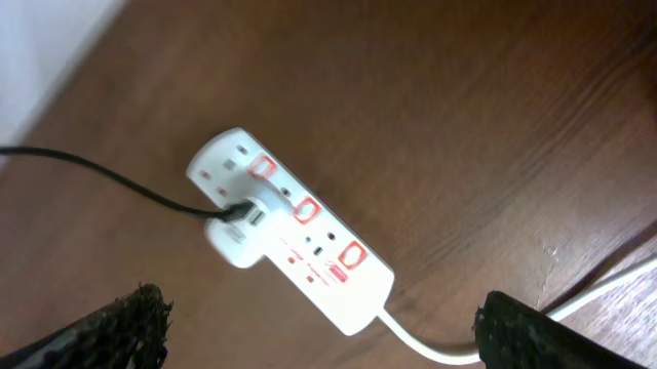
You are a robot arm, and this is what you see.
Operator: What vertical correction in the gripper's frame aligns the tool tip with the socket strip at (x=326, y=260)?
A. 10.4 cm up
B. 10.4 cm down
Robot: B
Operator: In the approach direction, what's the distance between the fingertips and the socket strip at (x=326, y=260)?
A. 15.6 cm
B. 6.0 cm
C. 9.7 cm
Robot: A
